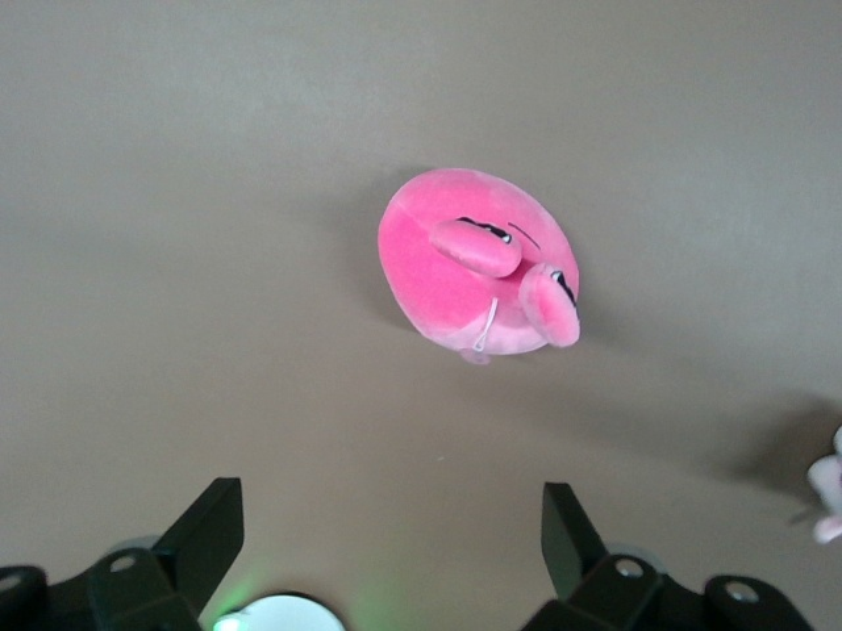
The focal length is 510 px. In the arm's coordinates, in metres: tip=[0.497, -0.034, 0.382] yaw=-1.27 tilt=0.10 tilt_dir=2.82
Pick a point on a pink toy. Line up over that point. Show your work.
Pink toy: at (480, 268)
Spot straight below the gripper: (432, 338)
Offset right in the picture ≈ 0.036 m
Offset up in the picture ≈ 0.065 m
Picture right, in the arm's axes = (cos(yaw), sin(yaw)) = (cos(-1.27), sin(-1.27)) = (0.296, -0.955)
Picture up, in the arm's axes = (-sin(yaw), cos(yaw)) = (0.955, 0.296)
Move = offset right × picture right + offset up × picture up = 0.036 × (0.296, -0.955) + 0.065 × (0.955, 0.296) = (0.073, -0.015) m
Target = tip + move = (0.497, -0.034) + (0.073, -0.015) = (0.570, -0.049) m
Distance to move = √(0.073² + (-0.015)²) = 0.075 m
Lined up before moving (within 0.02 m)? 0.075 ≥ 0.02, so no
